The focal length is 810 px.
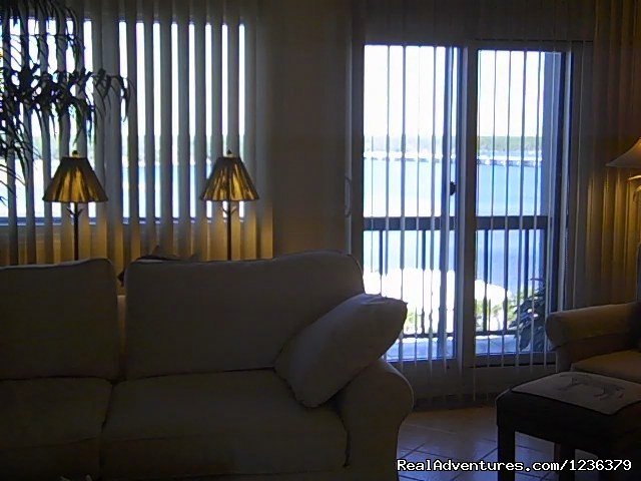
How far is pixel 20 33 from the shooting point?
3.88m

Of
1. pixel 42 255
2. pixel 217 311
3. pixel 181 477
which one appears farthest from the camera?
pixel 42 255

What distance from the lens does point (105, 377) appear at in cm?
332

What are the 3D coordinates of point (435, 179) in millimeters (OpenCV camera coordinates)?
(610, -322, 4324)

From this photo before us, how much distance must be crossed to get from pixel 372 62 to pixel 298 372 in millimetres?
1885

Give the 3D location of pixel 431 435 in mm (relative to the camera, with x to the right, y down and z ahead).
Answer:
(532, 937, 3910)

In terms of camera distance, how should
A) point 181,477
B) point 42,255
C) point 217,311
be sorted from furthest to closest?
point 42,255, point 217,311, point 181,477

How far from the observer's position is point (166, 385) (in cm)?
317

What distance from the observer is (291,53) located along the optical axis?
4227mm

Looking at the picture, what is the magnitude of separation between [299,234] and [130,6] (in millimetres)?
1420

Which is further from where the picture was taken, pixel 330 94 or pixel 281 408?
pixel 330 94

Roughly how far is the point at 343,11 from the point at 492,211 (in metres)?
1.33

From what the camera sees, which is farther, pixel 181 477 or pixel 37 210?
pixel 37 210

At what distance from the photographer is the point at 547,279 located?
454cm

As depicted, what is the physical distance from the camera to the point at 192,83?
13.4 feet

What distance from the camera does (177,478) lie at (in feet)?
9.13

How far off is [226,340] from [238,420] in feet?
1.92

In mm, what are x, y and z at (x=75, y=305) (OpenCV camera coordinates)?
(-1007, 266, 3344)

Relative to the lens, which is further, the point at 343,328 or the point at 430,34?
the point at 430,34

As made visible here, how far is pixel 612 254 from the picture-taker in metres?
4.60

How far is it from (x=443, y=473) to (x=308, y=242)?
56.5 inches

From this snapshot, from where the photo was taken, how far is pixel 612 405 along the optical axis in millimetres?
2889

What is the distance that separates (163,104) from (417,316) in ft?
5.67
